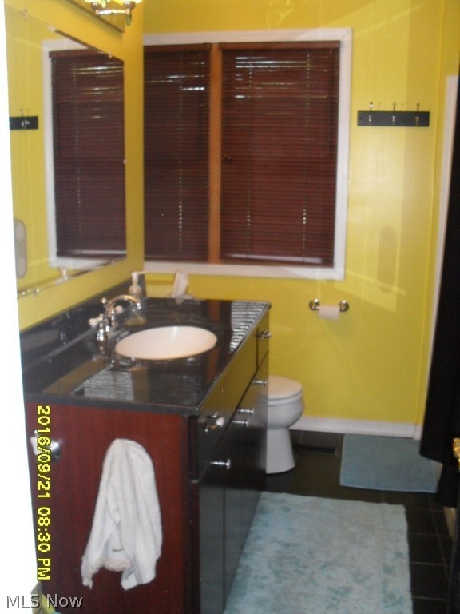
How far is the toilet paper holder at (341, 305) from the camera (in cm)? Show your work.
Endpoints: (308, 304), (349, 306)
True size ≈ 21.7 cm
Size in the image = √((349 − 308)² + (306 − 304)²) = 41 px
Focal length ≈ 620 px
Distance from the camera = focal length × true size ÷ size in the image = 620 × 21.7 ÷ 41 = 328.1 cm
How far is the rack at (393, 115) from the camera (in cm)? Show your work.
Endpoints: (356, 115), (430, 115)
True size ≈ 36.3 cm
Size in the image = 430 − 356 = 74 px
Distance from the camera = focal length × true size ÷ size in the image = 620 × 36.3 ÷ 74 = 304.1 cm
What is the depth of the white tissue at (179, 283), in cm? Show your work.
Endpoints: (182, 271), (177, 298)
True size ≈ 13.2 cm
Size in the image = √((182 − 177)² + (298 − 271)²) = 27 px
Distance from the camera = focal length × true size ÷ size in the image = 620 × 13.2 ÷ 27 = 303.1 cm
